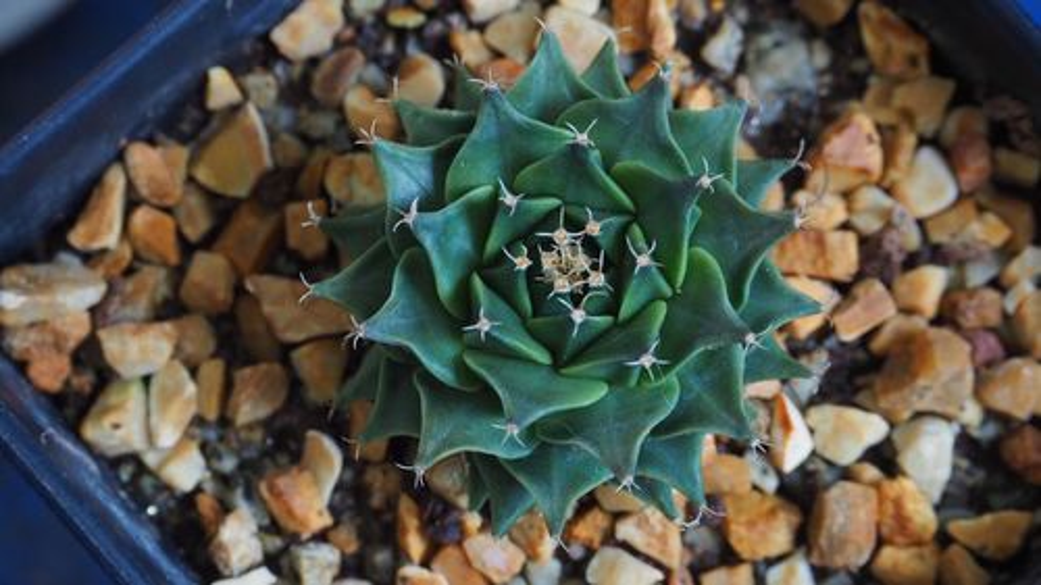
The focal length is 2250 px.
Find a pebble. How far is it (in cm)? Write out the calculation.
Position in the image: (296, 311)
Edge pixels: (246, 284), (346, 332)
Apparent span = sqrt((346 - 246)^2 + (332 - 284)^2) = 111 px
Real span ≈ 1.4 cm
Depth = focal length * real span / apparent span = 2250 * 1.4 / 111 = 28.4 cm
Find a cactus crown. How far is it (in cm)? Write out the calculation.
Position in the image: (565, 288)
Edge pixels: (361, 438), (790, 163)
Apparent span = sqrt((790 - 361)^2 + (438 - 163)^2) = 510 px
Real span ≈ 5.6 cm
Depth = focal length * real span / apparent span = 2250 * 5.6 / 510 = 24.7 cm
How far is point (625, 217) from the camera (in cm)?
24.7
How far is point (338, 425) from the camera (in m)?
0.294
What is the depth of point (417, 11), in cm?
30.3
